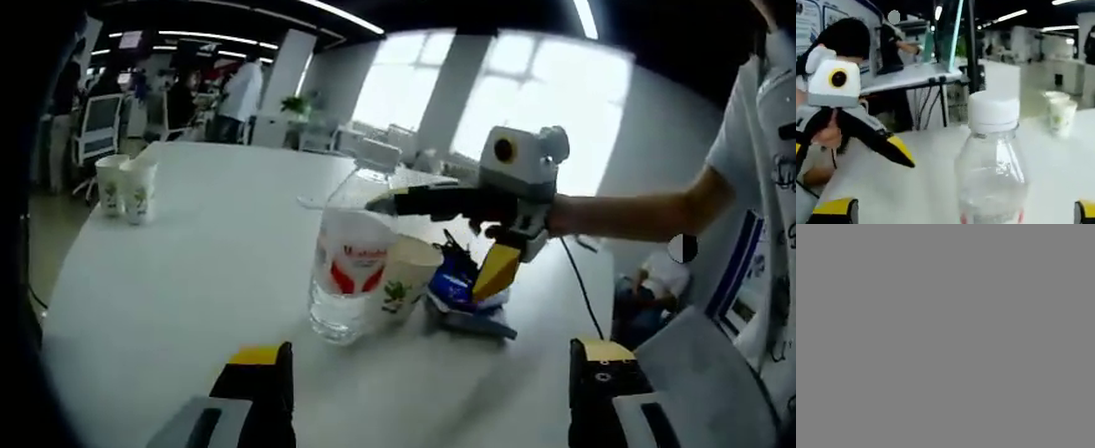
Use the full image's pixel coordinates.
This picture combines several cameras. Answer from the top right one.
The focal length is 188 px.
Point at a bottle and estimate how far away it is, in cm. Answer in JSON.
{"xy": [991, 175], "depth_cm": 11.9}
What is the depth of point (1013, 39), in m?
4.526
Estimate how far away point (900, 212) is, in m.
0.237
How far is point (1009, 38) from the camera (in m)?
4.538
